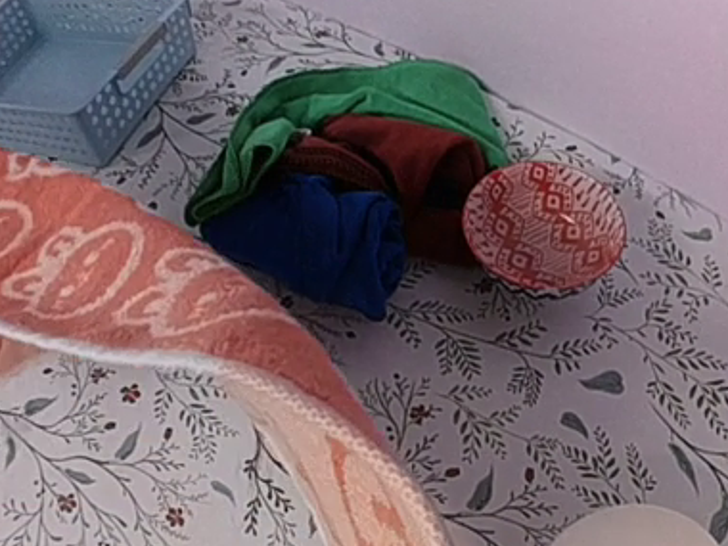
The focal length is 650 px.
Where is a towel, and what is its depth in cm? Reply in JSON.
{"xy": [326, 240], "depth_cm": 42.6}
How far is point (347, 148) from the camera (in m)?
0.486
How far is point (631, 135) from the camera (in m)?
0.540
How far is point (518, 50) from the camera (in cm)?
56.2
